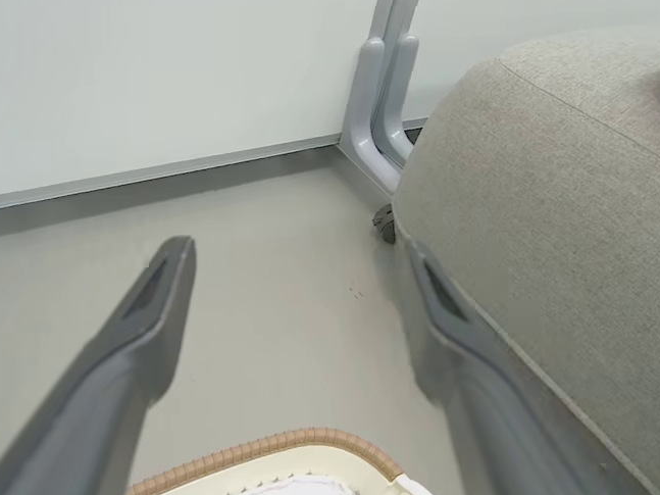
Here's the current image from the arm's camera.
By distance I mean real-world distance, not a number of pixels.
[INFO] distance from point (296, 424) to point (645, 417): 307 mm
[INFO] camera-to-point (240, 80) distance: 636 mm
[INFO] point (224, 4) distance from viewpoint: 555 mm
[INFO] real distance point (240, 80) to point (224, 4): 102 mm
